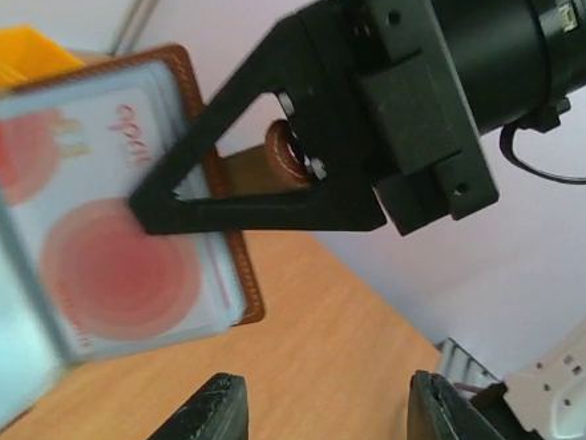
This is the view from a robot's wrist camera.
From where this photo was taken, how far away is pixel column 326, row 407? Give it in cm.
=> 52.4
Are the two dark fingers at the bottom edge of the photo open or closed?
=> Open
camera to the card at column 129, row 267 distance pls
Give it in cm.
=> 17.9
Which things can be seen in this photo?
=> There is a black robot gripper arm, a brown-edged item with a white and red panel, a wooden-coloured tabletop, a yellow object, a pale wall and the tips of two dark gripper fingers.
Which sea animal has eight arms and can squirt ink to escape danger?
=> The octopus has eight arms and can squirt ink to escape danger.
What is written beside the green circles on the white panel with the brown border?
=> The circles on that panel are red, not green, and the lettering near them is too blurry to read clearly.
